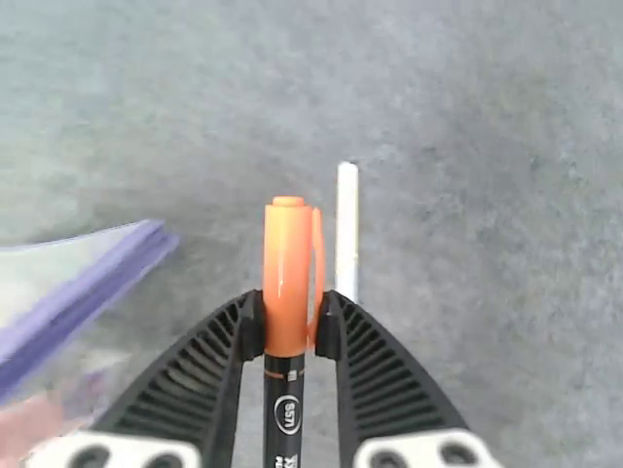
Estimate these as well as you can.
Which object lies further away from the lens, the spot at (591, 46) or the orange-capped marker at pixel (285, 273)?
spot at (591, 46)
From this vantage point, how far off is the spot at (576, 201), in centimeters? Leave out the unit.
31.7
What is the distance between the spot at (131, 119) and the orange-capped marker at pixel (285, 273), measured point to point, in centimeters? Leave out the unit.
26.8
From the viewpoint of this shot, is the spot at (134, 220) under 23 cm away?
nope
